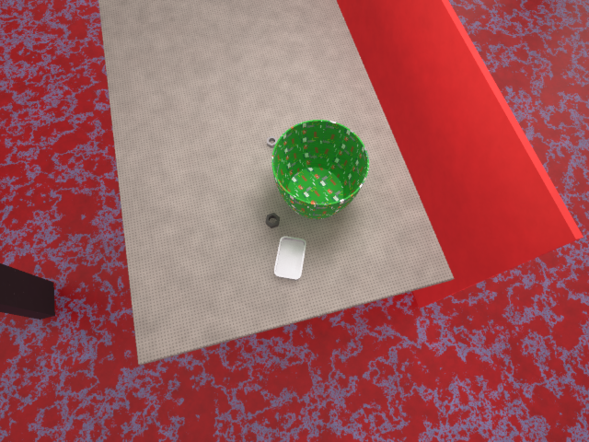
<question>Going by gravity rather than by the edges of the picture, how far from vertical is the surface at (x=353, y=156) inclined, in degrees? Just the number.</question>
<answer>8</answer>
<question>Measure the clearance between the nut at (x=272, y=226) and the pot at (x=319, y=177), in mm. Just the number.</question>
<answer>43</answer>
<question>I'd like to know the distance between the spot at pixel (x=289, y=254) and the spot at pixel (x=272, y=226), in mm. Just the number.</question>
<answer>98</answer>
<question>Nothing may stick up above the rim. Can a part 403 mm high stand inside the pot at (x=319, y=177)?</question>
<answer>No</answer>
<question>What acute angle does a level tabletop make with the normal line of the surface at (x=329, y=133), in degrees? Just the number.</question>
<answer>6</answer>
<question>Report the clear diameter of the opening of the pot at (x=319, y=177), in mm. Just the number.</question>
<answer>248</answer>
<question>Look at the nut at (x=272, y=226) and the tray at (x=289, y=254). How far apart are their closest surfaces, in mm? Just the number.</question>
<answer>41</answer>
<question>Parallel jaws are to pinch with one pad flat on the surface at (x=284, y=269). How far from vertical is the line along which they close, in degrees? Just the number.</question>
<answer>0</answer>
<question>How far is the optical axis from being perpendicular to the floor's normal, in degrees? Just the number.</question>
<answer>69</answer>
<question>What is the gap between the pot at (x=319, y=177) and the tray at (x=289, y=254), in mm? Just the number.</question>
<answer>64</answer>
